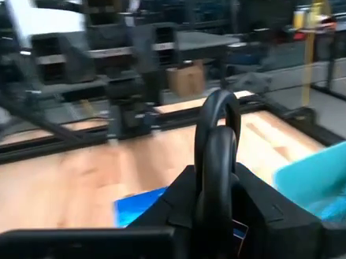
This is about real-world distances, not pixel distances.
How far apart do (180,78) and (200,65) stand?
12.28 inches

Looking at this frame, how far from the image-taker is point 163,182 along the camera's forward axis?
1.522 feet

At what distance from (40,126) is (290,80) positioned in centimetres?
362.1

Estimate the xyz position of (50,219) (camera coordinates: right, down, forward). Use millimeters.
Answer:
(-193, 144, 413)

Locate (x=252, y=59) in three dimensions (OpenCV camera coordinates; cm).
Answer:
(103.8, -91.2, 327.5)

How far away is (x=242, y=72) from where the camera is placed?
3.482m

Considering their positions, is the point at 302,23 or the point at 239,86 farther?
the point at 239,86

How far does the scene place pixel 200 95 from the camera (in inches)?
131.38

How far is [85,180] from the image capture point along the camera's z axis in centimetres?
50.1

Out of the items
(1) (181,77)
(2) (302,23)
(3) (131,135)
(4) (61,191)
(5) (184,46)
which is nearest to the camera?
(4) (61,191)

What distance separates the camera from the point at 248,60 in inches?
129.31

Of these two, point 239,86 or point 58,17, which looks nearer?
point 58,17

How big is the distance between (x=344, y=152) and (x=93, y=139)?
20.48 inches

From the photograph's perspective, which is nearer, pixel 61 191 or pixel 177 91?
pixel 61 191

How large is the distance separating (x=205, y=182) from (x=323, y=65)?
4.582 metres

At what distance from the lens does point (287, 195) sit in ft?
1.134

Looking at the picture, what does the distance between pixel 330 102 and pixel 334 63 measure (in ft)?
1.828

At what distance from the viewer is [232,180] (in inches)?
3.24

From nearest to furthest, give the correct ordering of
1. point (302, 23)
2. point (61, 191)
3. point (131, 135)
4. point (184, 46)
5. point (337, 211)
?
1. point (337, 211)
2. point (61, 191)
3. point (131, 135)
4. point (184, 46)
5. point (302, 23)

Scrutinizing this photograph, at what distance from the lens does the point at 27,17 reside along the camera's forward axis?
95.95 inches

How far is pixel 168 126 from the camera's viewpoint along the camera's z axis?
2.156ft

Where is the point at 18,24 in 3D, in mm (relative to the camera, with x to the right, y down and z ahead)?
(-1437, -984, 2451)

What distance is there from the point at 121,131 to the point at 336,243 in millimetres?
620
